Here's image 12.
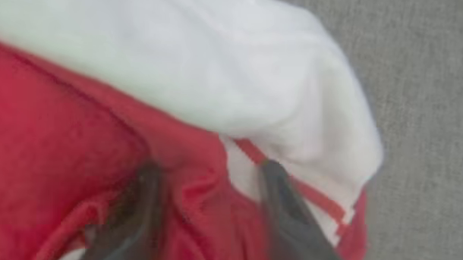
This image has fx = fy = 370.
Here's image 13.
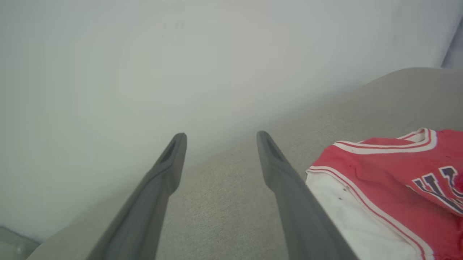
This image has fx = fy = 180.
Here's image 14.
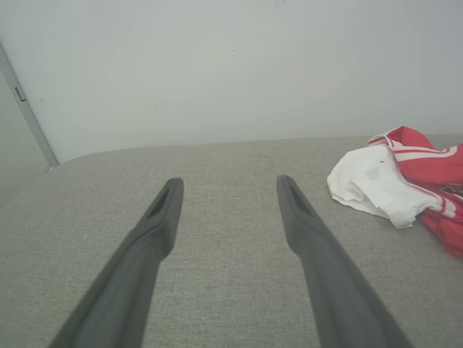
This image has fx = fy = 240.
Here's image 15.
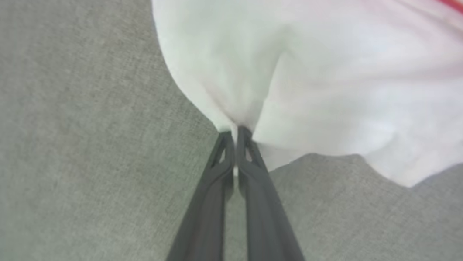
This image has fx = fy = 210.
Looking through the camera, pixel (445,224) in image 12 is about 12.8 centimetres away.
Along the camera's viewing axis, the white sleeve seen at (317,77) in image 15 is 8.9 centimetres out.
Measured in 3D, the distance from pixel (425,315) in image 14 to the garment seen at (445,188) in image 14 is 13.9 centimetres.
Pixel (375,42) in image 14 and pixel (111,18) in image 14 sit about 60.8 centimetres from each other.
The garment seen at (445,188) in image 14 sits 23.6 centimetres from the camera.
